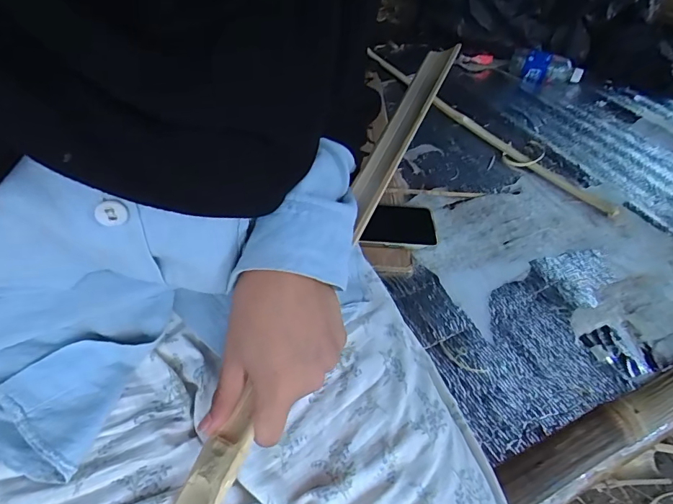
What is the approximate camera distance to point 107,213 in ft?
0.75

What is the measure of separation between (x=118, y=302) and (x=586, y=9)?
1070mm

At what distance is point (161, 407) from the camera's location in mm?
318

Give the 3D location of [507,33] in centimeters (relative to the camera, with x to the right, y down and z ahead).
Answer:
(39.2, -50.1, 100.7)

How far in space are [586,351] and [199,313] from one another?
45.4cm

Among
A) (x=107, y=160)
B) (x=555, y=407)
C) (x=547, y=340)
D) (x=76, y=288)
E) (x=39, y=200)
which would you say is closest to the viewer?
(x=107, y=160)

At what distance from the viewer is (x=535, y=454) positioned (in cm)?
42.3

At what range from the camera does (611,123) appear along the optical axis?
2.916ft

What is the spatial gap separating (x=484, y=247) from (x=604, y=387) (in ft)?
0.78

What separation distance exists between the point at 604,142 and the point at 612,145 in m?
0.01

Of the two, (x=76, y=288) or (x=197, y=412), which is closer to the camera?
(x=76, y=288)

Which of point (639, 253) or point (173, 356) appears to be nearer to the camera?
point (173, 356)

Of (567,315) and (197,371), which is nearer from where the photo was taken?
(197,371)

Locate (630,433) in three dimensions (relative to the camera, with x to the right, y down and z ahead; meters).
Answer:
(0.297, 0.184, 0.444)

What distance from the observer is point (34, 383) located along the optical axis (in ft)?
0.96

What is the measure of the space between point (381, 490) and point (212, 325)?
0.565 ft

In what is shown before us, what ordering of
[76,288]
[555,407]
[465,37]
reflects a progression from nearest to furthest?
[76,288] → [555,407] → [465,37]

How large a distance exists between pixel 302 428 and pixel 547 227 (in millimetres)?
493

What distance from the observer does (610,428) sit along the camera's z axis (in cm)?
44.9

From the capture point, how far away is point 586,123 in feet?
2.89

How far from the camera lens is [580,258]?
0.63 m

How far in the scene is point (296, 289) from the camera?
0.27 m

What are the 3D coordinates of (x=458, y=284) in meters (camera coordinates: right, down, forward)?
(0.164, 0.044, 0.590)
